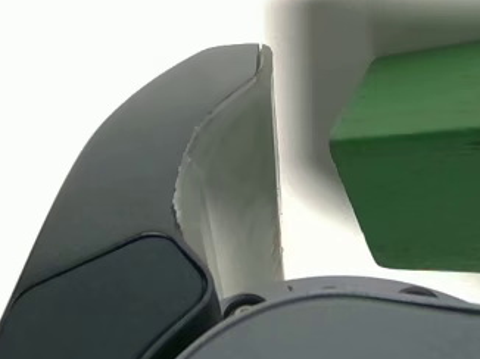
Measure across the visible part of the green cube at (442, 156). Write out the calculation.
Real span ≈ 5.4 cm
Edges: (442, 47), (442, 269)
Apparent span = 269 − 47 = 222 px
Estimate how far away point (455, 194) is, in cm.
12.2
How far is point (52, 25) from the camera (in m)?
0.206
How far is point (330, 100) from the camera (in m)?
0.172
